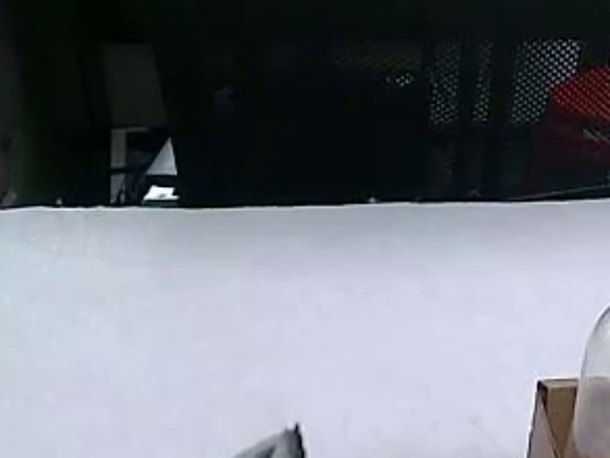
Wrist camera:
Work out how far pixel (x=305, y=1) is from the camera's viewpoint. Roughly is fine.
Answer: It's 63cm away.
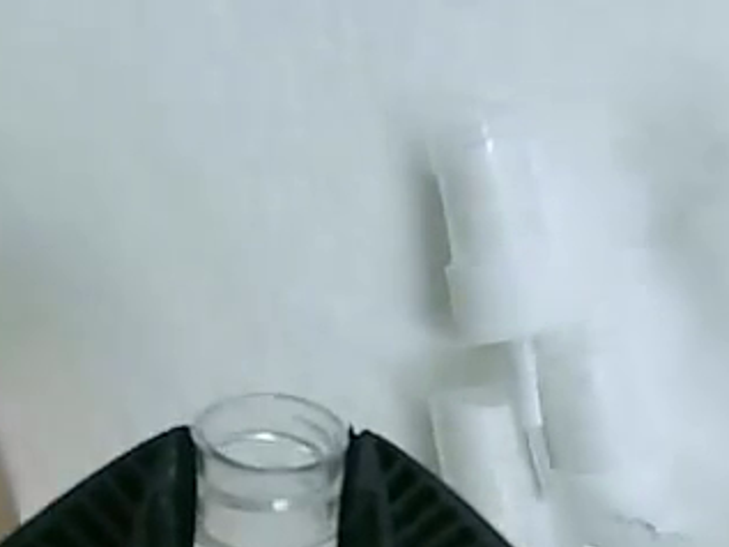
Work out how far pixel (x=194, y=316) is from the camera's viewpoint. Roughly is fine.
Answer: It's 22cm away.
